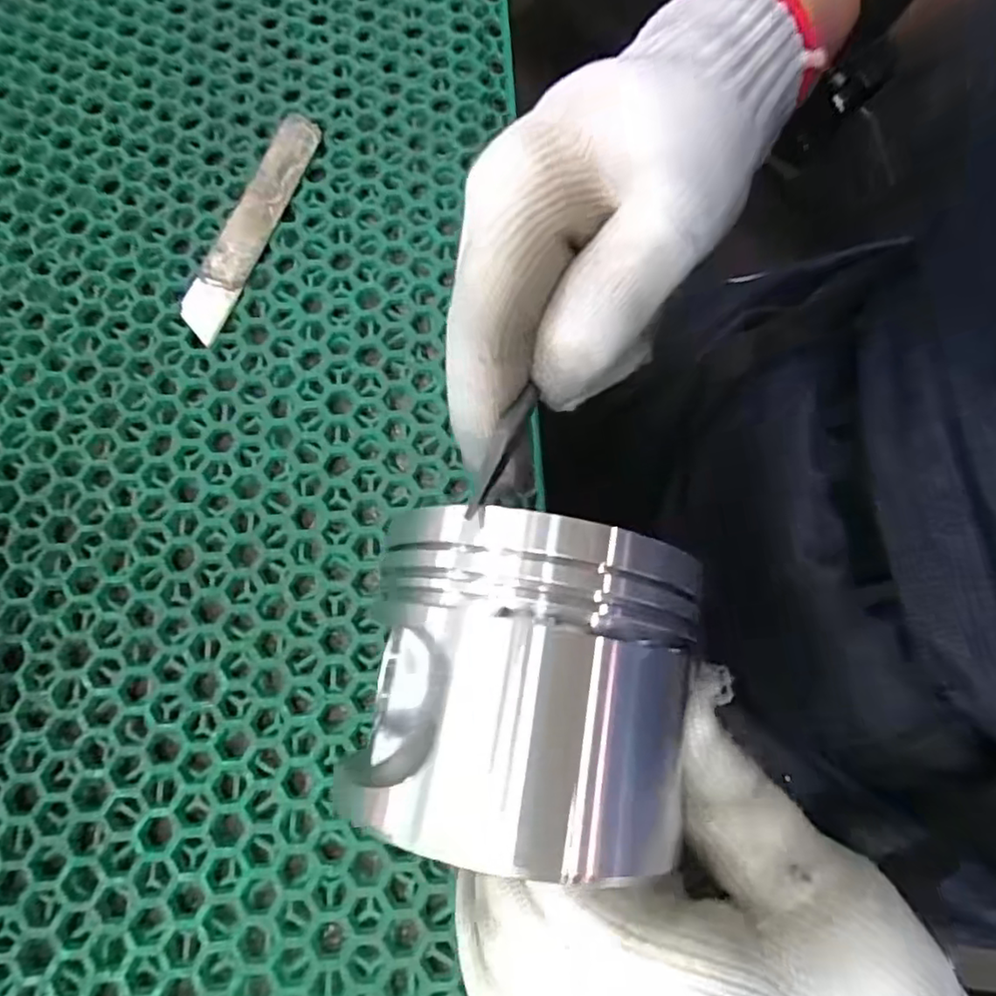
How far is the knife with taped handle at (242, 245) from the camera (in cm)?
23.9
